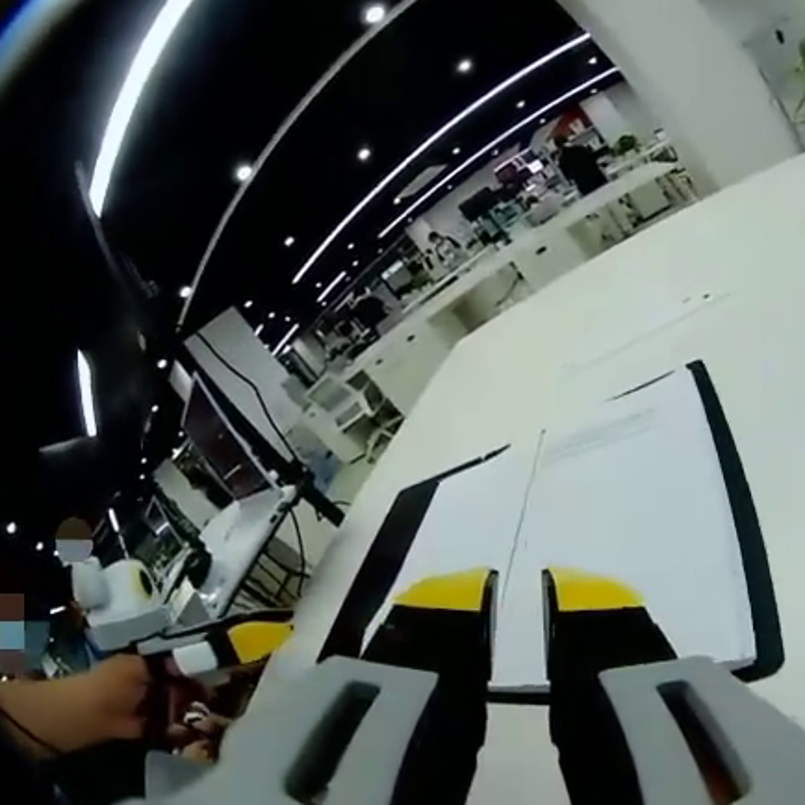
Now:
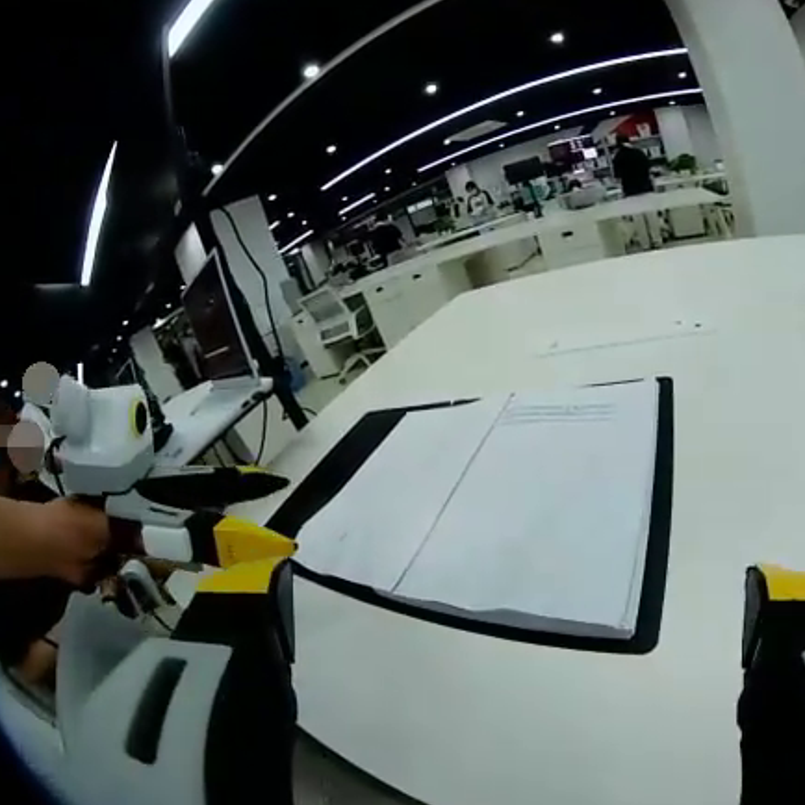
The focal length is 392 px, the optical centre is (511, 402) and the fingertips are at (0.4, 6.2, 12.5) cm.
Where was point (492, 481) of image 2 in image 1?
[551, 531]
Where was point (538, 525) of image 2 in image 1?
[617, 568]
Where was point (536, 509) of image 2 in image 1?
[609, 549]
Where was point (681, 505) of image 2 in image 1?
[761, 496]
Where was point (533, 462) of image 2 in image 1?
[589, 498]
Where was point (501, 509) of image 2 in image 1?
[571, 560]
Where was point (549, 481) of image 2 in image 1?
[613, 514]
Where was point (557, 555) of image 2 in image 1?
[648, 596]
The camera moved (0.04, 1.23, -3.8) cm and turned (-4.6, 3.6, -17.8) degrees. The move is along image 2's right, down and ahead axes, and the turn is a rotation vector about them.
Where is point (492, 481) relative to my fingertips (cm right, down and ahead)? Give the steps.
Match in image 1: (551, 531)
Lens distortion: too large to triangulate
Depth: about 36.4 cm
Right of the camera: about -1.8 cm
Down from the camera: about 7.5 cm
From the fingertips = (right, down, depth) - fingertips = (-1.8, 7.5, 36.4) - (0.4, 6.2, 12.5) = (-2.2, 1.3, 23.9) cm
If I closed now, would that point be between the fingertips? no
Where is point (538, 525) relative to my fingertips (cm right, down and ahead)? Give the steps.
Match in image 1: (617, 568)
Lens distortion: too large to triangulate
Depth: about 29.5 cm
Right of the camera: about 2.2 cm
Down from the camera: about 9.7 cm
From the fingertips = (right, down, depth) - fingertips = (2.2, 9.7, 29.5) - (0.4, 6.2, 12.5) = (1.8, 3.5, 17.0) cm
If I closed now, would that point be between the fingertips? no
